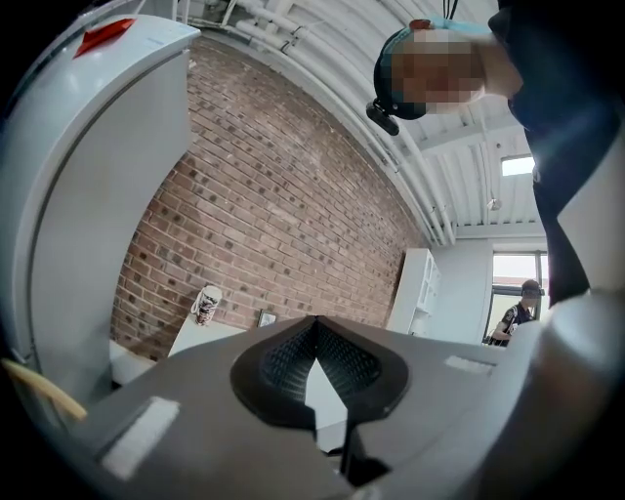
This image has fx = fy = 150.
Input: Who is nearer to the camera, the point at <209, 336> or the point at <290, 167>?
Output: The point at <209, 336>.
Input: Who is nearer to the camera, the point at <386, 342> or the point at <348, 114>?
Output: The point at <386, 342>.
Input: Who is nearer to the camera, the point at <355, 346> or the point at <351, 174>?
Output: The point at <355, 346>.
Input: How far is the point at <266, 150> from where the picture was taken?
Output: 75.7 centimeters.
